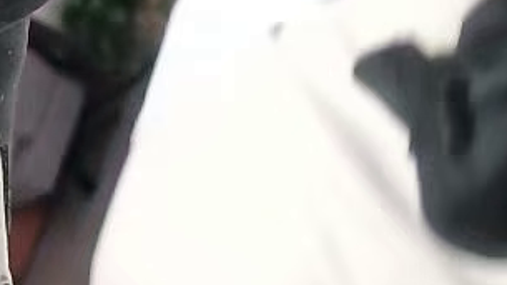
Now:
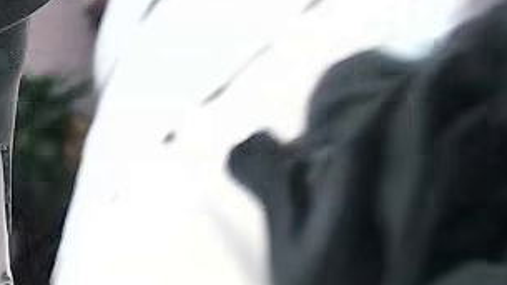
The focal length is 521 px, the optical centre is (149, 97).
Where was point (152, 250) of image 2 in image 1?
[241, 138]
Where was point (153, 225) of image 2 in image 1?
[245, 114]
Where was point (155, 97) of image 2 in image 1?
out of view
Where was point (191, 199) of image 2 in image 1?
[293, 98]
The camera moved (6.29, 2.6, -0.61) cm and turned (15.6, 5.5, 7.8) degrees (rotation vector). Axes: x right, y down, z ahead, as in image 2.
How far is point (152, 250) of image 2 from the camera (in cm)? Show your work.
Match in image 1: (241, 138)
Lens distortion: small
Without the rotation = (241, 138) rotated by (-15.6, -5.5, -7.8) degrees = (209, 275)
Disparity in x = 209 - 152 = 57 px
Pixels from centre = 209 - 149 = 60 px
Depth = (focal length · move right - pixels from centre · move ahead) / disparity = (521 · 6.29 - 60 · (-0.61)) / 57 = (3277.09 - (-36.6)) / 57 = 3313.69 / 57 = 58.1 cm
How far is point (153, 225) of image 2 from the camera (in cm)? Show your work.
Match in image 1: (245, 114)
Lens distortion: small
Without the rotation = (245, 114) rotated by (-15.6, -5.5, -7.8) degrees = (208, 249)
Disparity in x = 208 - 153 = 55 px
Pixels from centre = 208 - 149 = 59 px
Depth = (focal length · move right - pixels from centre · move ahead) / disparity = (521 · 6.29 - 59 · (-0.61)) / 55 = (3277.09 - (-35.99)) / 55 = 3313.08 / 55 = 60.2 cm
